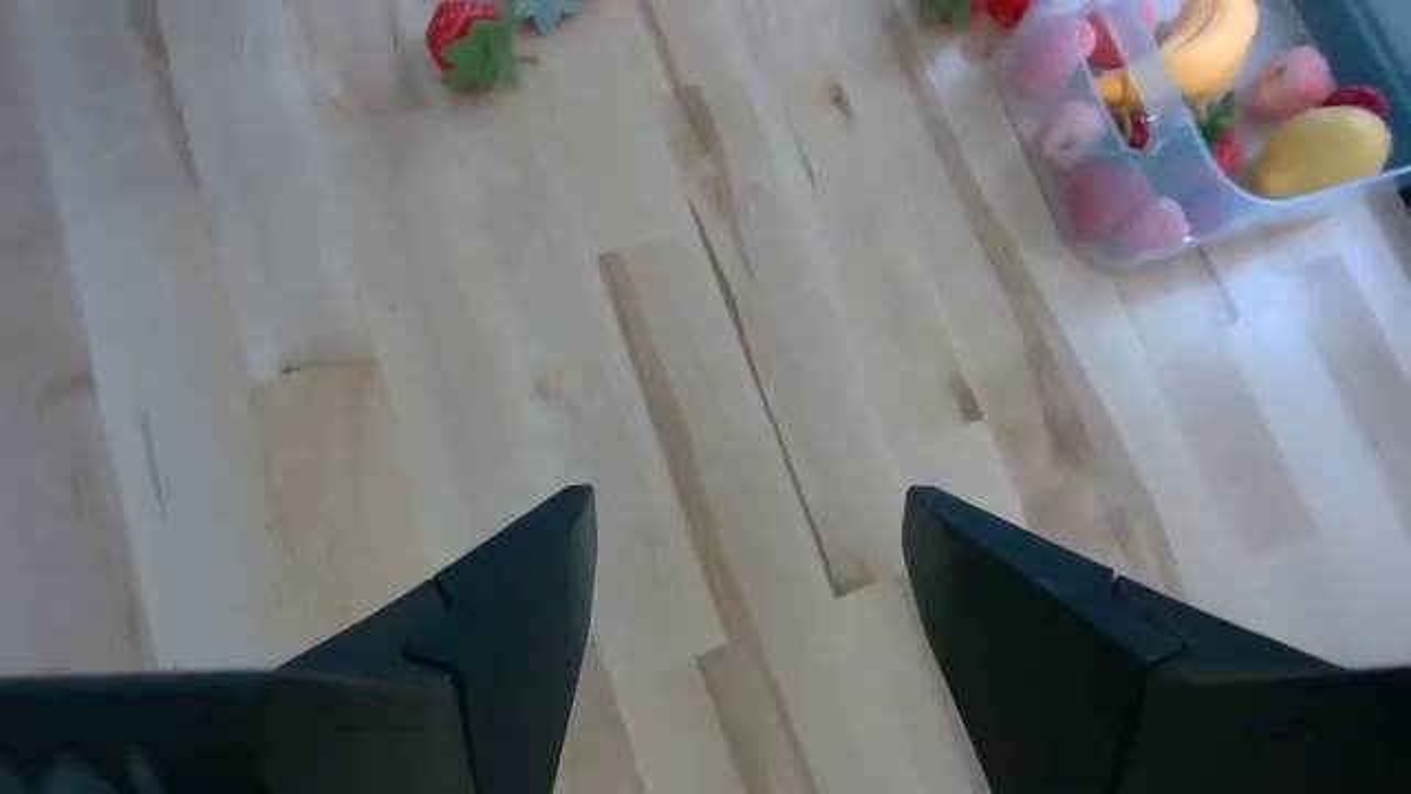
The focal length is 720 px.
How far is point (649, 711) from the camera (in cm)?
24.8
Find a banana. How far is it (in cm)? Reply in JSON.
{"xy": [1207, 45], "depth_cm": 31.9}
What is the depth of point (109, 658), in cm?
22.5
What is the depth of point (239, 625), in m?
0.233
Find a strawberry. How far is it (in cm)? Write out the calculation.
Position in the image: (1110, 195)
Edges: (1079, 163), (1122, 221)
Size in pixels = √((1122 − 1079)² + (221 − 163)²) = 72 px
Actual size ≈ 3.0 cm
Depth = focal length × actual size / size in pixels = 720 × 3.0 / 72 = 30.0 cm
